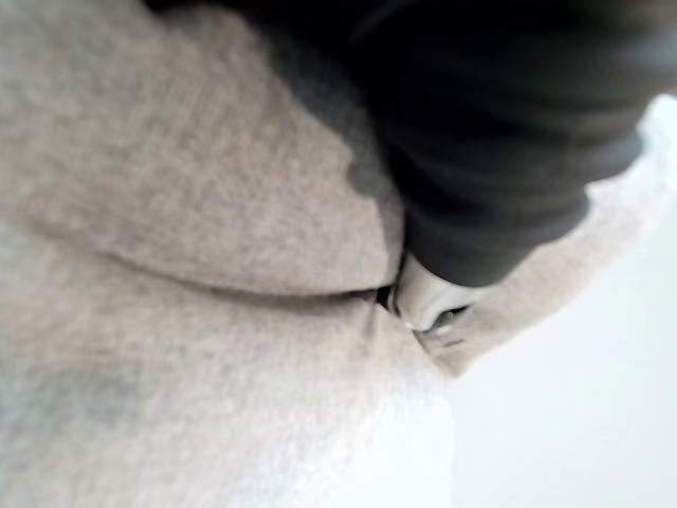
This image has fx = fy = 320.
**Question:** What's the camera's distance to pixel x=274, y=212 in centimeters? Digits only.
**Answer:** 7.8

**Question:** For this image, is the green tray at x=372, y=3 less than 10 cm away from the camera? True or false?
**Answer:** not in view

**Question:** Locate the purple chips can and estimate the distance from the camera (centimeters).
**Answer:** not found

